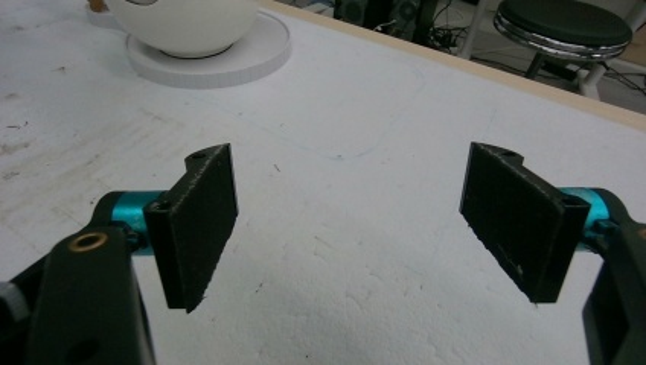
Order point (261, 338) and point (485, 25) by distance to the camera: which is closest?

point (261, 338)

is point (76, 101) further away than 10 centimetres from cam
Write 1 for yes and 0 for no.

1

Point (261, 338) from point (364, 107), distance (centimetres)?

around 20.6 centimetres

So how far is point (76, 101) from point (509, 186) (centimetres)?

around 32.9 centimetres

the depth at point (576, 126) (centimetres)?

around 28.7 centimetres

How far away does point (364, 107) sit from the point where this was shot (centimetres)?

around 29.2 centimetres

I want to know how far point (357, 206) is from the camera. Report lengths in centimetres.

around 21.5 centimetres

